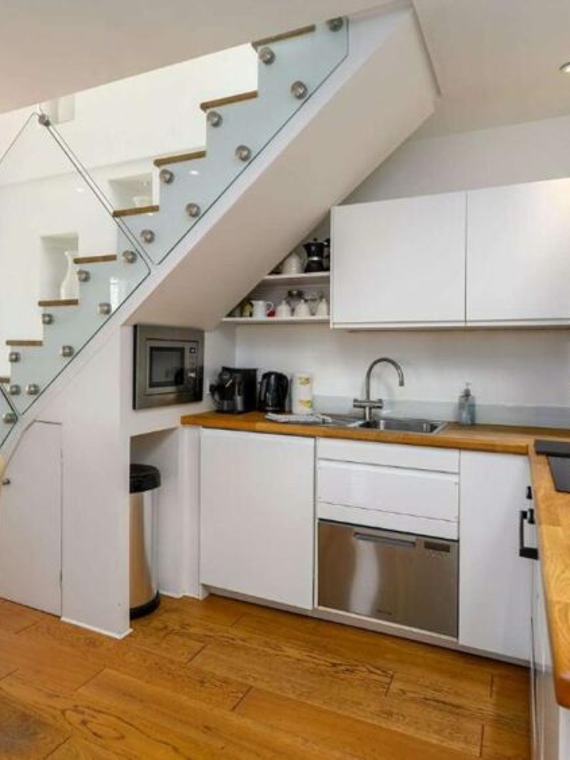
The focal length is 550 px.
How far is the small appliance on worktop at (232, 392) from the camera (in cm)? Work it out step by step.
Edges: (209, 390), (257, 389)
Actual size ~ 27.6 cm
Size in the image = sqrt((257 - 209)**2 + (390 - 389)**2) = 48 px
Distance = focal length * actual size / size in the image = 550 * 27.6 / 48 = 316.2 cm
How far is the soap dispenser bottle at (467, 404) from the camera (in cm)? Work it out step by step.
Edges: (467, 383), (467, 425)
Actual size ~ 21.3 cm
Size in the image = 425 - 383 = 42 px
Distance = focal length * actual size / size in the image = 550 * 21.3 / 42 = 278.9 cm
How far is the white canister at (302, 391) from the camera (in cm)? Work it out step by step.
Edges: (302, 373), (303, 414)
Actual size ~ 23.3 cm
Size in the image = sqrt((303 - 302)**2 + (414 - 373)**2) = 41 px
Distance = focal length * actual size / size in the image = 550 * 23.3 / 41 = 312.6 cm
